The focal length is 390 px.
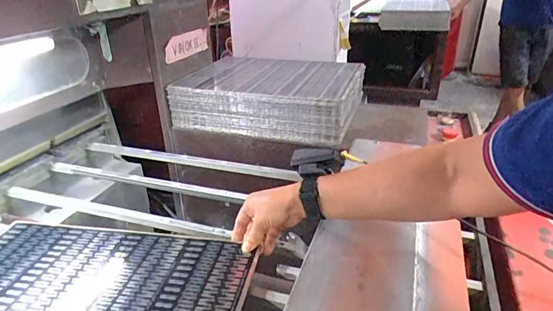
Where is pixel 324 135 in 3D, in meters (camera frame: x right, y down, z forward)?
(0.107, -0.045, 0.867)

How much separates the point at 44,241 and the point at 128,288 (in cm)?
20.8

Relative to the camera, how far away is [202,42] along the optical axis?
110.4cm

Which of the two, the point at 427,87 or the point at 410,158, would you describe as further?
the point at 427,87

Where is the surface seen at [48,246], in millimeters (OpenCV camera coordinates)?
(-358, 142, 610)

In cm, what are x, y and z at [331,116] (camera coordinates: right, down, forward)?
(11.9, -8.5, 83.6)

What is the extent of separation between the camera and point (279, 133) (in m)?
0.912

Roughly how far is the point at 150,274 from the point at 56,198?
380 mm

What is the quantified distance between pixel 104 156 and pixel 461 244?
90.7 cm

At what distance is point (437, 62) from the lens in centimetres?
237.8

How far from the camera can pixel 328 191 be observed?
504 mm

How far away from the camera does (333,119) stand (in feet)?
2.756

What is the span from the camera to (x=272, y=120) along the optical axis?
89.8 cm

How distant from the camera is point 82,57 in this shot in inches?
35.73

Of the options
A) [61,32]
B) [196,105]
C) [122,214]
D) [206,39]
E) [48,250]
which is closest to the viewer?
[48,250]

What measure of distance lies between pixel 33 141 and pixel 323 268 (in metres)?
0.777

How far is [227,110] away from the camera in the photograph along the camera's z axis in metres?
0.928

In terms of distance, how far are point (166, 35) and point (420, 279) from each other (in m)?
0.945

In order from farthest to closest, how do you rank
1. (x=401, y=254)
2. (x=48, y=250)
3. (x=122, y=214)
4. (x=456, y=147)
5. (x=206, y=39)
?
(x=206, y=39), (x=122, y=214), (x=48, y=250), (x=401, y=254), (x=456, y=147)

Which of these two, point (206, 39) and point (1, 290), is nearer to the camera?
point (1, 290)

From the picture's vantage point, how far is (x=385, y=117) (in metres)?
1.070

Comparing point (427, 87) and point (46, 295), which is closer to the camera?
point (46, 295)

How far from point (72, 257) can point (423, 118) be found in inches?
36.01
